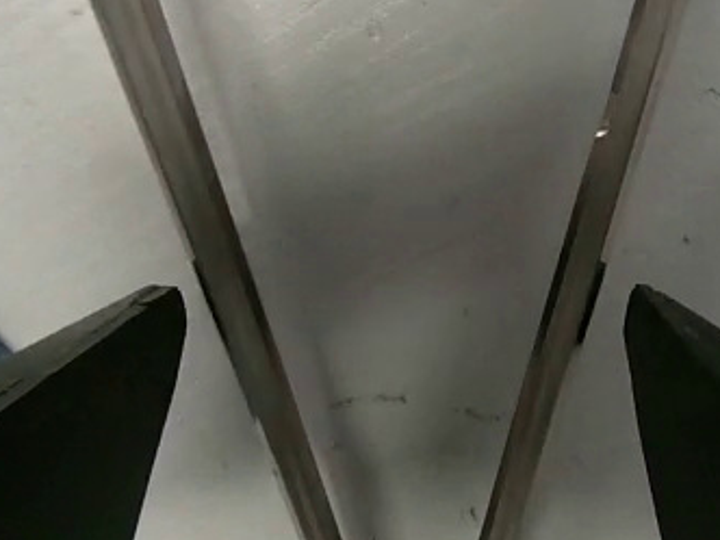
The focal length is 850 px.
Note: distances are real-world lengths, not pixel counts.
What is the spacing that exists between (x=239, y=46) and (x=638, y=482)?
0.12 meters

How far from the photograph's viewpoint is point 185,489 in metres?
0.19

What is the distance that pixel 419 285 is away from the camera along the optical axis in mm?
163

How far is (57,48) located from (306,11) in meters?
0.04

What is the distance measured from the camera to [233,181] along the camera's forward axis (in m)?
0.16

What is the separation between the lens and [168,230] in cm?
16.1

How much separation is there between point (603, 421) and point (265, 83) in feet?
0.32

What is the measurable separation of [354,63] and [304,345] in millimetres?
57

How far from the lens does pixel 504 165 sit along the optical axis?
0.15m

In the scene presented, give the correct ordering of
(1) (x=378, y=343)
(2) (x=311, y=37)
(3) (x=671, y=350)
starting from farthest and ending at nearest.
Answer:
(1) (x=378, y=343) > (2) (x=311, y=37) > (3) (x=671, y=350)

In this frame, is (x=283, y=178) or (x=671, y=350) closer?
(x=671, y=350)

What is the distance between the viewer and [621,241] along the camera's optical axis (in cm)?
15.6

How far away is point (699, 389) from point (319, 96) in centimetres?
7.9

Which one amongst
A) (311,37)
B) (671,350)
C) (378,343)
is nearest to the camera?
(671,350)

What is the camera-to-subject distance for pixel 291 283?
0.540 ft

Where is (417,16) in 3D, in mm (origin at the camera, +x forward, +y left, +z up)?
(140, -10, 43)

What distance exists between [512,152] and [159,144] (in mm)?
63

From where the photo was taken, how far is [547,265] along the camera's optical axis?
6.27 inches

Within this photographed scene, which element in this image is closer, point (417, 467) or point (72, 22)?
point (72, 22)

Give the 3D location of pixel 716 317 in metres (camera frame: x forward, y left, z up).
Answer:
(0.161, -0.070, -0.009)

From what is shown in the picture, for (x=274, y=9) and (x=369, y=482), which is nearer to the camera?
(x=274, y=9)

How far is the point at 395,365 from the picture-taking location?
0.17m

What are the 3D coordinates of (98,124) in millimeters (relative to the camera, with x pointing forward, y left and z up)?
(153, 46, 26)
